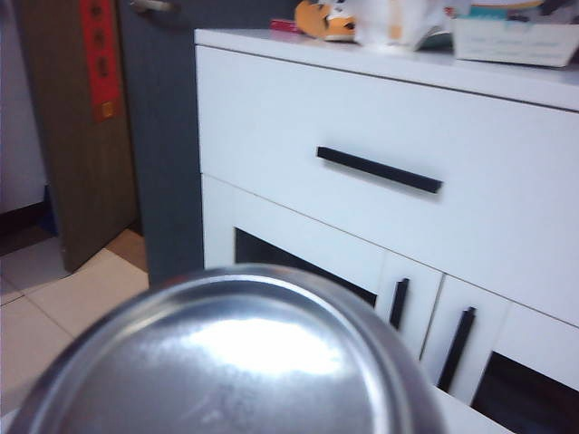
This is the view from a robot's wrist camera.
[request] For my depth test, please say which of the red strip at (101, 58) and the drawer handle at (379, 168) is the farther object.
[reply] The red strip.
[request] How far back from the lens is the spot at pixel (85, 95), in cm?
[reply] Roughly 169.6 cm.
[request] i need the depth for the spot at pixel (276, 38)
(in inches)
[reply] Roughly 20.0 in.
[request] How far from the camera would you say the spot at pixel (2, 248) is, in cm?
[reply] Roughly 192.2 cm.
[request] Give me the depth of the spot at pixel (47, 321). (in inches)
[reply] Roughly 60.1 in.
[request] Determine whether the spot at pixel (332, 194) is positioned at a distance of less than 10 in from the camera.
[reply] No.
